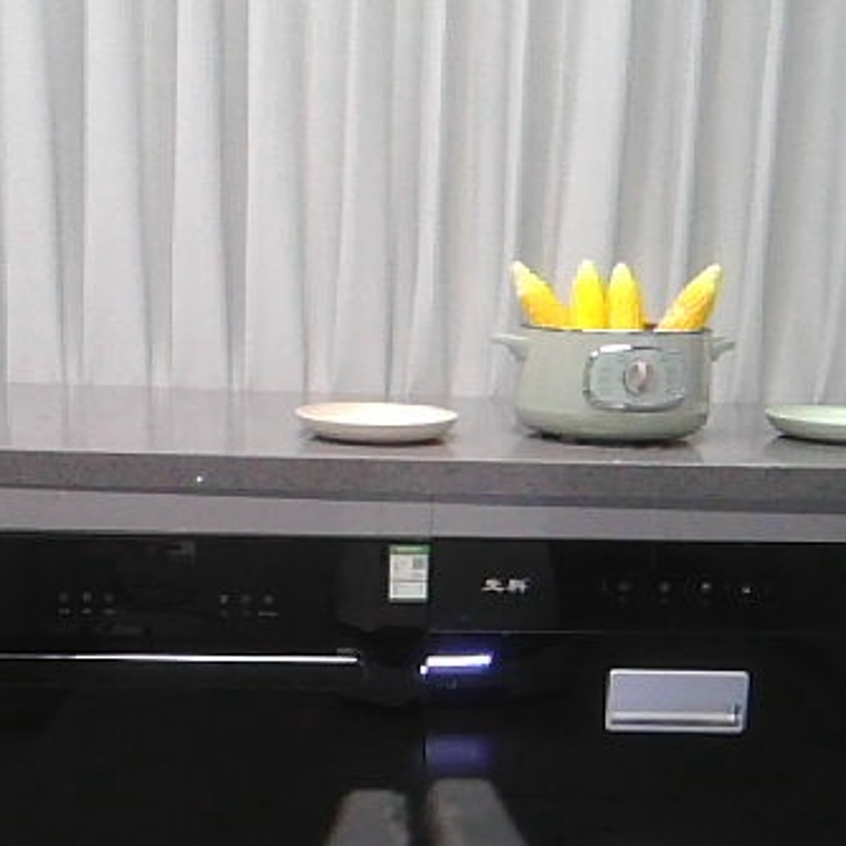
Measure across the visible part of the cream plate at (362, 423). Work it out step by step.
Physical span ≈ 18.3 cm
Opposite edges: (300, 423), (457, 423)
Apparent span = 457 - 300 = 157 px
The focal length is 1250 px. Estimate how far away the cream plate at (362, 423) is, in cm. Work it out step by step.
Distance = focal length · physical span / apparent span = 1250 · 18.3 / 157 = 145.7 cm
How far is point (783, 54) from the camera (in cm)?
187.4
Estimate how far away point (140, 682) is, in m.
1.393
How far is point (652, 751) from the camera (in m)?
1.465
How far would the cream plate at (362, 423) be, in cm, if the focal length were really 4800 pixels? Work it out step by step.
Distance = focal length · physical span / apparent span = 4800 · 18.3 / 157 = 559.5 cm
